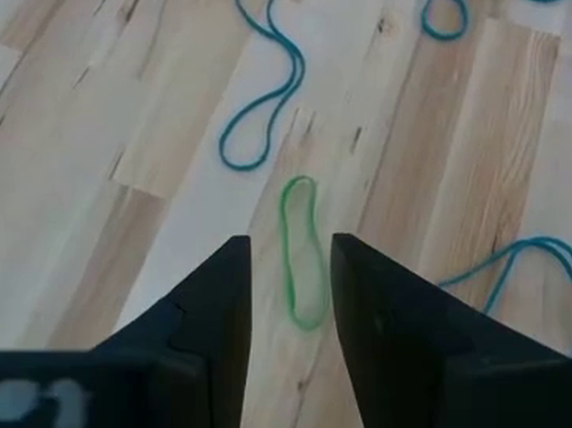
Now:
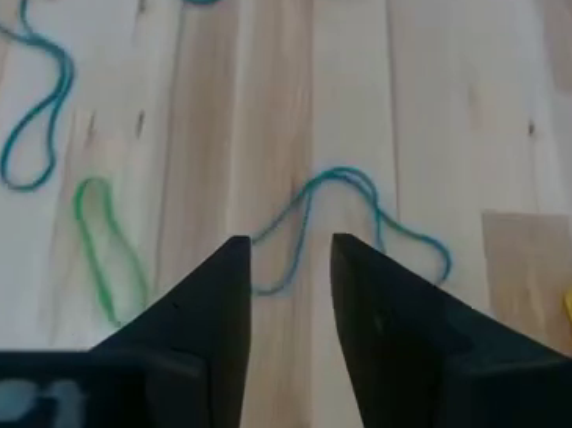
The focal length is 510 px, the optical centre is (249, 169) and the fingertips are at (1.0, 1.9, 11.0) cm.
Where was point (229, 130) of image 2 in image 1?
[442, 168]
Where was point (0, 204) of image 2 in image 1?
[213, 175]
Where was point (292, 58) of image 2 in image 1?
[522, 112]
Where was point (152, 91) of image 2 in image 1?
[374, 110]
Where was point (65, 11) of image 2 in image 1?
[307, 15]
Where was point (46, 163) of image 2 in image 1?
[261, 150]
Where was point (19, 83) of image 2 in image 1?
[252, 70]
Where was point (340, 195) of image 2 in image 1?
[542, 266]
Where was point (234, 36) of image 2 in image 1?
[466, 77]
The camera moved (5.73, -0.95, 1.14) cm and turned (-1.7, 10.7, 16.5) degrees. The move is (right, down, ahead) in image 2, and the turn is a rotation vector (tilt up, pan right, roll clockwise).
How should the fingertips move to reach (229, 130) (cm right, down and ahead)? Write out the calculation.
In image 1: (442, 168)
Lens distortion: small
Corrected for the turn = (442, 168) rotated by (1.7, -10.7, -16.5) degrees = (331, 114)
Parallax in x = 331 - 229 = 102 px
Pixels from centre = 331 - 249 = 82 px
Depth = (focal length × move right - pixels from centre × move ahead) / parallax = (510 × 5.73 - 82 × 1.14) / 102 = (2922.3 - 93.48) / 102 = 2828.82 / 102 = 27.7 cm
Right of the camera = (x - centre x) × depth / focal length = (229 - 249) × 27.7 / 510 = -1.1 cm
Down from the camera = (y - centre y) × depth / focal length = (130 - 169) × 27.7 / 510 = -2.1 cm
Offset = (right, down, depth) - fingertips = (-1.1, -2.1, 27.7) - (1.0, 1.9, 11.0) = (-2.1, -4.0, 16.7) cm
Between the fingers? no
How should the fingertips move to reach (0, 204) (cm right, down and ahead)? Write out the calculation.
In image 1: (213, 175)
Lens distortion: small
Corrected for the turn = (213, 175) rotated by (1.7, -10.7, -16.5) degrees = (117, 184)
Parallax in x = 117 - 0 = 117 px
Pixels from centre = 117 - 249 = -132 px
Depth = (focal length × move right - pixels from centre × move ahead) / parallax = (510 × 5.73 - (-132) × 1.14) / 117 = (2922.3 - (-150.48)) / 117 = 3072.78 / 117 = 26.3 cm
Right of the camera = (x - centre x) × depth / focal length = (0 - 249) × 26.3 / 510 = -12.8 cm
Down from the camera = (y - centre y) × depth / focal length = (204 - 169) × 26.3 / 510 = 1.8 cm
Offset = (right, down, depth) - fingertips = (-12.8, 1.8, 26.3) - (1.0, 1.9, 11.0) = (-13.8, -0.1, 15.3) cm
Between the fingers? no
